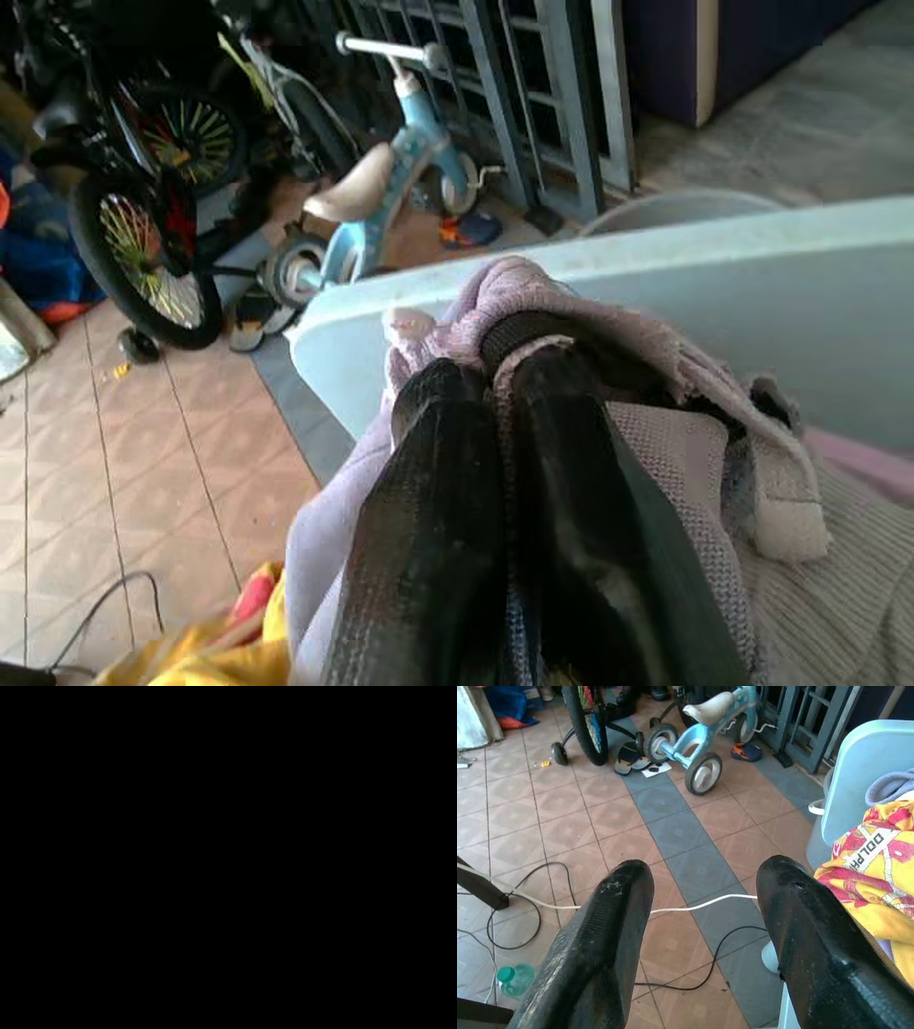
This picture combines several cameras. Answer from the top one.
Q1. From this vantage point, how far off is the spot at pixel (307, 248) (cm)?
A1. Around 125.9 centimeters.

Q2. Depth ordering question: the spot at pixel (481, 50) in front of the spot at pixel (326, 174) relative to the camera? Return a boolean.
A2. true

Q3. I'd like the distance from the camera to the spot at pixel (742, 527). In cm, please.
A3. 11.1 centimeters or so.

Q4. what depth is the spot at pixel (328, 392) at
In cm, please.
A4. About 32.9 centimeters from the camera.

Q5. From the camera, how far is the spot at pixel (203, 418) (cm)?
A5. Looks like 121.5 centimeters.

